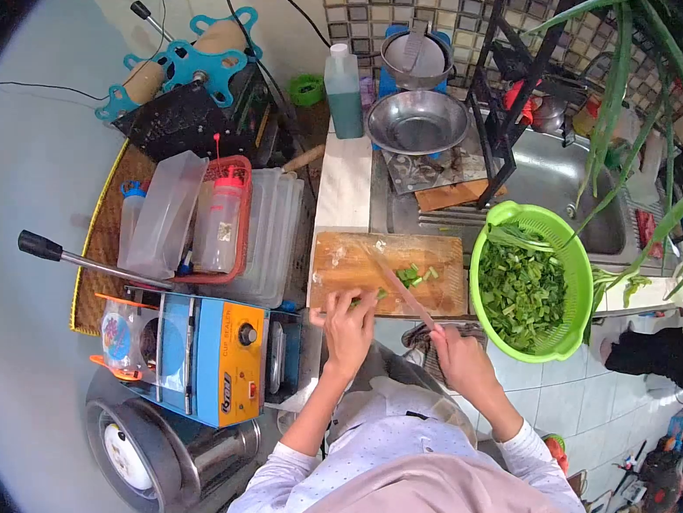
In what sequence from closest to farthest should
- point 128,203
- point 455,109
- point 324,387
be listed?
point 324,387 < point 455,109 < point 128,203

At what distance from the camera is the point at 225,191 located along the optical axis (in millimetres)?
475

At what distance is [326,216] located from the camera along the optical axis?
0.531 meters

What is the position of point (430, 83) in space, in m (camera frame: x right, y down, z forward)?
(0.129, -0.263, 0.329)

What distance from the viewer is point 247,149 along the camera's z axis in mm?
529

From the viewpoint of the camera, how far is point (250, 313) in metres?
0.431

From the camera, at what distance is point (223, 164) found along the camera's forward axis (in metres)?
0.504

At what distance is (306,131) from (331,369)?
61.0 centimetres

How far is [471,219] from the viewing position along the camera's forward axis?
1.677 ft

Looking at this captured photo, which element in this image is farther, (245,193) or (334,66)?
(245,193)

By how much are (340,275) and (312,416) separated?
0.226m

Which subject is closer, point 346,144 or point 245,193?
point 245,193

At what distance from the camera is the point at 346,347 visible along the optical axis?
358 millimetres

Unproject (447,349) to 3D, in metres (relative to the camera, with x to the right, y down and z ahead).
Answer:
(0.142, 0.125, 0.327)

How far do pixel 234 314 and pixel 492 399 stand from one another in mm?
392

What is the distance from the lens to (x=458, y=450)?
0.232 m

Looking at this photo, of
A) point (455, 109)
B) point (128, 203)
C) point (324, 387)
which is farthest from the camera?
point (128, 203)

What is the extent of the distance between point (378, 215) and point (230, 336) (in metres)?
0.349

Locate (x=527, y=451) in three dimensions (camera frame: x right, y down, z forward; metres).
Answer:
(0.248, 0.263, 0.225)

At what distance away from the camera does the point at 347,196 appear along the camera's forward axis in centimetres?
54.0

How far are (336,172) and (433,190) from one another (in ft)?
0.675

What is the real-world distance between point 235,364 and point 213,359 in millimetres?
41

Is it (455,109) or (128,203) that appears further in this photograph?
(128,203)
